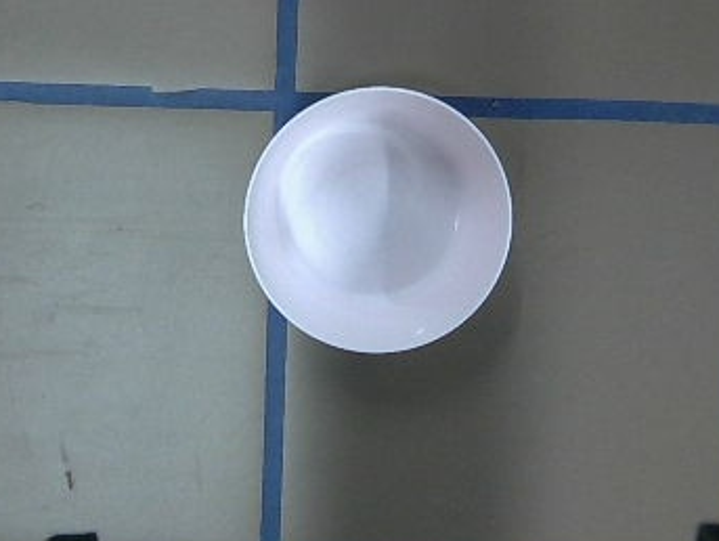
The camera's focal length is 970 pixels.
What's the depth of the spot at pixel 606,456 in this frame? Reply in plain English.
It's about 50.8 cm away.
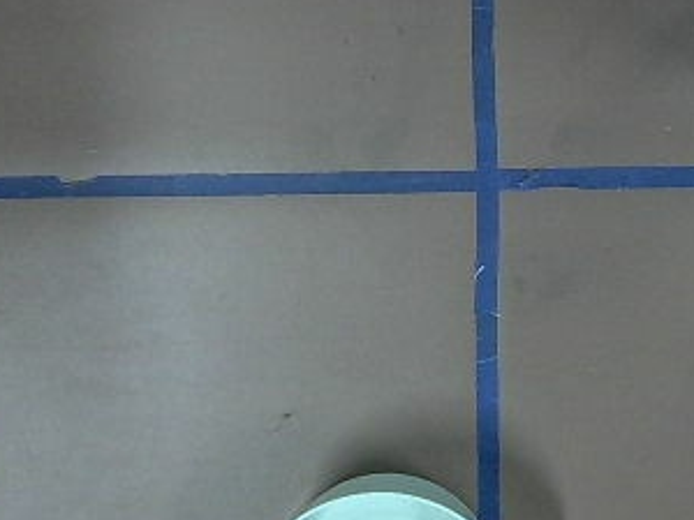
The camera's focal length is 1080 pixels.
What's the depth of the spot at pixel 167,1 in this frame? Reply in plain English.
It's about 47.4 cm away.
